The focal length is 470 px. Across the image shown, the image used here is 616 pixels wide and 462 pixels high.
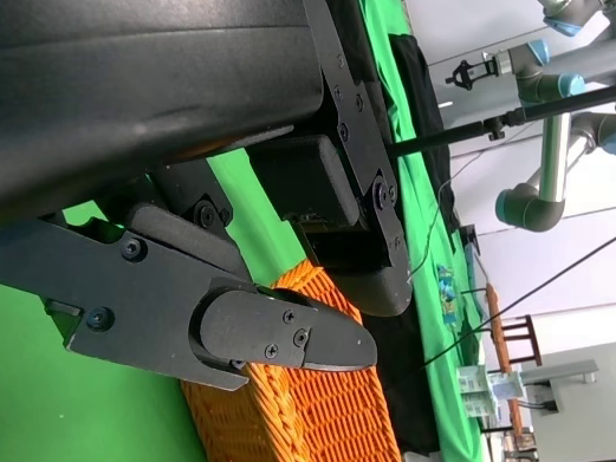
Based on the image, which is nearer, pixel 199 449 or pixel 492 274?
pixel 199 449

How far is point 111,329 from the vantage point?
0.084m

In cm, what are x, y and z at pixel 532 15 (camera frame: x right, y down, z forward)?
(80.3, -77.0, 162.3)

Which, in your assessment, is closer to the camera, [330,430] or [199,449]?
[199,449]

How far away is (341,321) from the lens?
5.14 inches

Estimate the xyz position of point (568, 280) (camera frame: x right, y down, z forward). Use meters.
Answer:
(1.061, 0.202, 1.830)

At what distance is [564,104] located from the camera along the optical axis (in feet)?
2.275

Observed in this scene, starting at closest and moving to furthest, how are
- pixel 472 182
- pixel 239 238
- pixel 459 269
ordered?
1. pixel 239 238
2. pixel 459 269
3. pixel 472 182

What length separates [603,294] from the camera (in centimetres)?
178.4

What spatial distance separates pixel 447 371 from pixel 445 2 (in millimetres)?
1401

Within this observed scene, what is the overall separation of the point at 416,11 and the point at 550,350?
149.8cm

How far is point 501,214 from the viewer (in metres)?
1.465

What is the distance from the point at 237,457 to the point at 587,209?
191.4cm

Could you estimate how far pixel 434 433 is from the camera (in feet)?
2.903

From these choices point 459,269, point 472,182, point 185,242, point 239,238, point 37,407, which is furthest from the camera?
point 472,182

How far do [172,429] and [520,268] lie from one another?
1909mm

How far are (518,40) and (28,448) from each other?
74.05 inches

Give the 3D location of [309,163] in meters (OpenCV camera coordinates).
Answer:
(0.000, -0.016, 0.114)

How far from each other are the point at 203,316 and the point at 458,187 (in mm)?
1902

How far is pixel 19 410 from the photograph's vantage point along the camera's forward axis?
224 millimetres

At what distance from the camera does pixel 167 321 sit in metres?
0.091

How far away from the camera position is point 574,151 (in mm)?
1463

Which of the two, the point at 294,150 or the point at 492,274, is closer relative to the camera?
the point at 294,150
